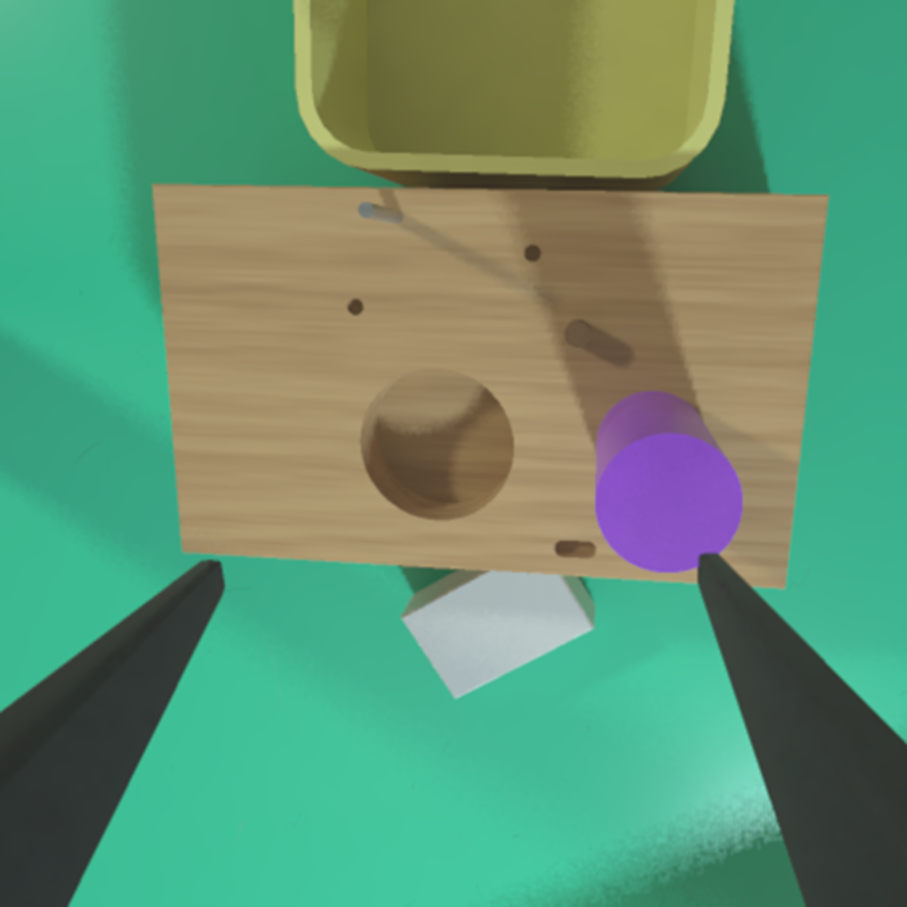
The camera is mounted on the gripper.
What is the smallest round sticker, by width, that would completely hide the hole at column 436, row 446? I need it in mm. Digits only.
50
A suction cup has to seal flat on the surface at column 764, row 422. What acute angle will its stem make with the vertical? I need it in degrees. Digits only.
0
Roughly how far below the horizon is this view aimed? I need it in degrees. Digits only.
73
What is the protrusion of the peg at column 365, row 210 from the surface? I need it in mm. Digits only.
32
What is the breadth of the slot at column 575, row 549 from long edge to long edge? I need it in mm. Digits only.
6
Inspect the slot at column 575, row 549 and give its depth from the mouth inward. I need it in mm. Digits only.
5
